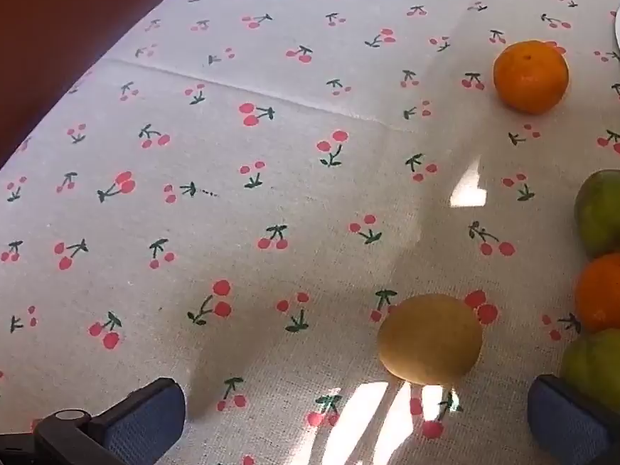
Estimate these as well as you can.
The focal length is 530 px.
Input: For someone standing behind the camera and facing the same way, is the green mango seen at (604, 364) to their right or left of the tan round fruit seen at (429, 341)? Return JSON.
Output: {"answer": "right"}
Input: Were the photo reflected across its horizontal midline, where would the tan round fruit seen at (429, 341) end up, left or right? Return JSON.
Output: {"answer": "right"}
